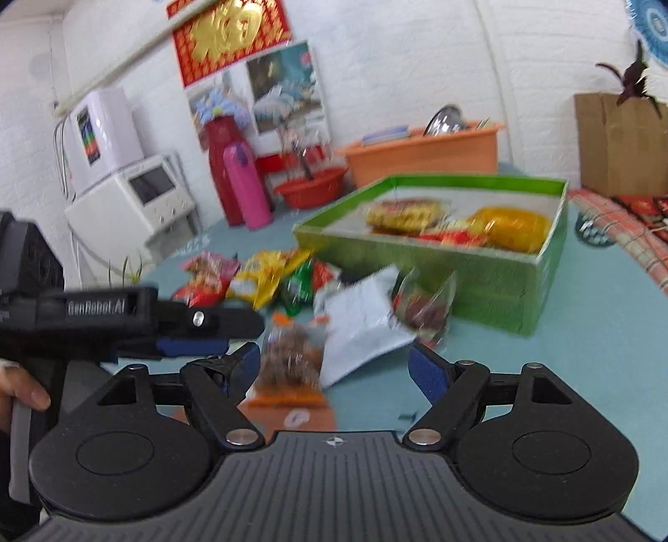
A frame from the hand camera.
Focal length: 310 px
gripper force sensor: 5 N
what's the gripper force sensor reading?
5 N
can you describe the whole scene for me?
a black two-jaw gripper is facing a table with a bunch of snack-like packets on it, some loose and some in an open-topped box. behind them are bottles, a basin with kitchen items in it, a cardboard box and some white equipment against a white brick wall. there are pictures and a red and gold decoration on the wall, and part of a hand shows at the left edge.
I want to know how far the point at 239,87 is from the camera.
About 68.5 centimetres
Kindly provide the distance between the point at 555,220 and the point at 516,347.
About 10.9 centimetres
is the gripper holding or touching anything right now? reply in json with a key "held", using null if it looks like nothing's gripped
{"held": null}
How far away does the box located at 439,267 sit from the point where this was shot?
About 23.1 centimetres
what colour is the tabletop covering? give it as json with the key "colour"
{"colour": "light blue-green"}
Distance of the point at 555,220 from the lens?
About 20.6 centimetres
